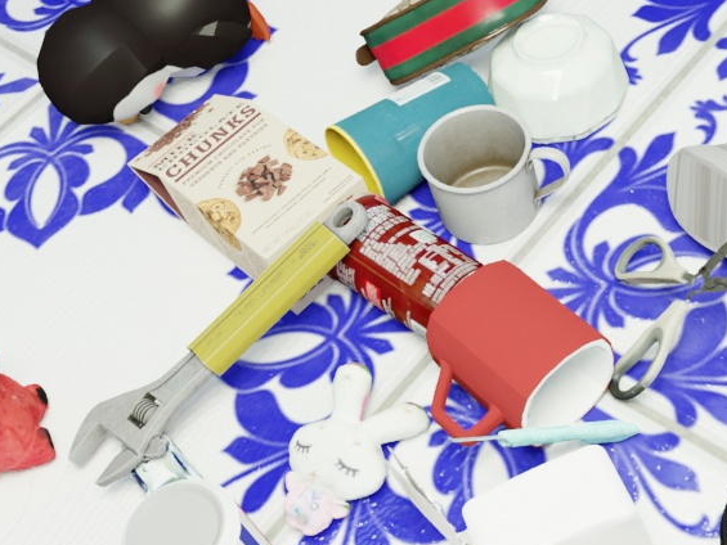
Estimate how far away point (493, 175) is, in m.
0.846
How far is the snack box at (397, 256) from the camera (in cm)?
84.9
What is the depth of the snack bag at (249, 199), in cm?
92.5
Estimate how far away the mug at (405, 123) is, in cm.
92.4
